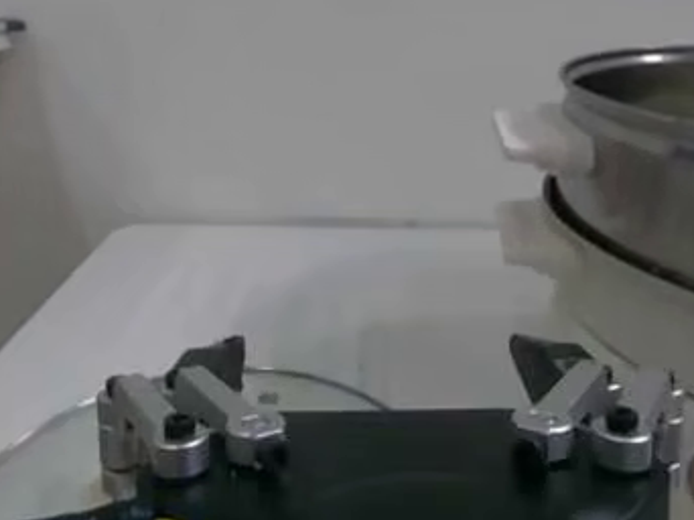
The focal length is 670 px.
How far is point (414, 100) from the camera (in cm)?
68.6
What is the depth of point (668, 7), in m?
0.638
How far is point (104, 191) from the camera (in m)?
0.741
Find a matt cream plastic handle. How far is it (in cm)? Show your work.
Pixel: (538, 137)
Edges: (500, 140), (591, 140)
Span in pixels = 591 - 500 = 91 px
Physical span ≈ 4.6 cm
Depth = focal length · physical span / span in pixels = 670 · 4.6 / 91 = 33.9 cm
